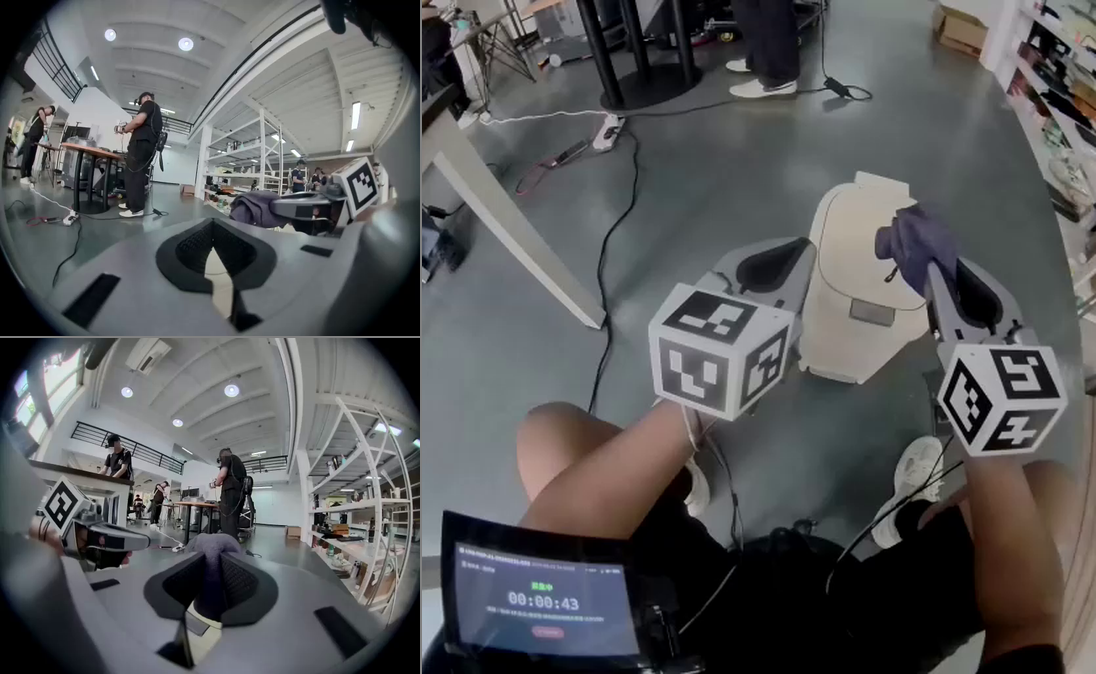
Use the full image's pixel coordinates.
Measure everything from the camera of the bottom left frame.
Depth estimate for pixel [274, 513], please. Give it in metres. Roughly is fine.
4.99 metres
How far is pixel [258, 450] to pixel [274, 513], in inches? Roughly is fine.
196 inches
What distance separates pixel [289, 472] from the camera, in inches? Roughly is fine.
146 inches
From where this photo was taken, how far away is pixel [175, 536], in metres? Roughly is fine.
2.12 metres
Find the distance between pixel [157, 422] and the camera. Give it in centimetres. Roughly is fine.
437 centimetres
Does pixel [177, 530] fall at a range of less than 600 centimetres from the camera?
yes
